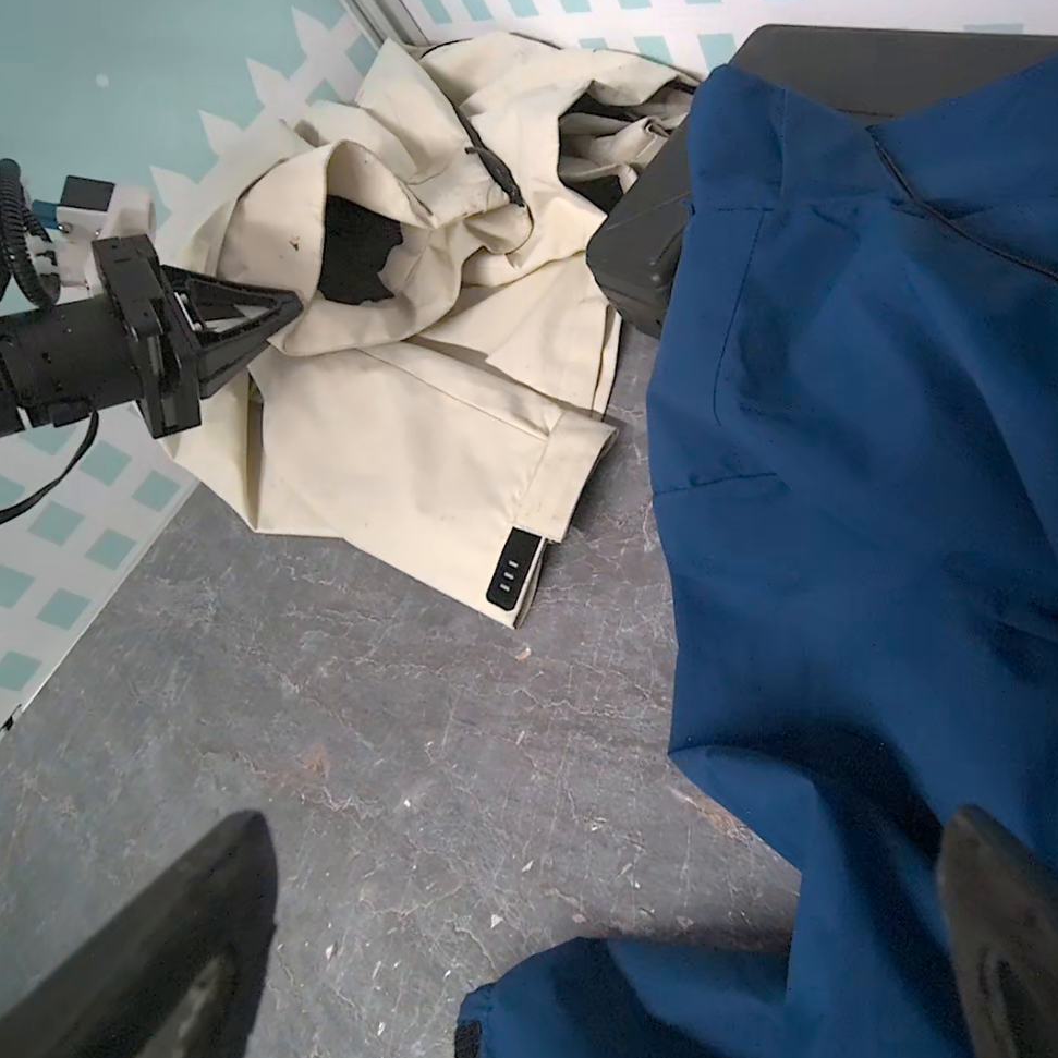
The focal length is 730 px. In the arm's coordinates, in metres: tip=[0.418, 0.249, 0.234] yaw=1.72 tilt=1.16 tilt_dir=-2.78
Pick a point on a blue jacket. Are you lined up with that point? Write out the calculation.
Blue jacket: pixel (1054, 497)
Going straight down, the gripper lands at: (837, 964)
Gap right in the picture ≈ 0.078 m
Gap up in the picture ≈ 0.082 m
Picture right, in the arm's axes = (cos(yaw), sin(yaw)) = (cos(1.72), sin(1.72)) = (-0.149, 0.989)
Picture up, in the arm's axes = (-sin(yaw), cos(yaw)) = (-0.989, -0.149)
Move = gap right · picture right + gap up · picture up = 0.078 · (-0.149, 0.989) + 0.082 · (-0.989, -0.149) = (-0.093, 0.065) m
Target = tip + move = (0.418, 0.249) + (-0.093, 0.065) = (0.325, 0.314) m
Length of the move = √((-0.093)² + 0.065²) = 0.113 m
Lined up (within 0.02 m)? 0.113 ≥ 0.02, so no
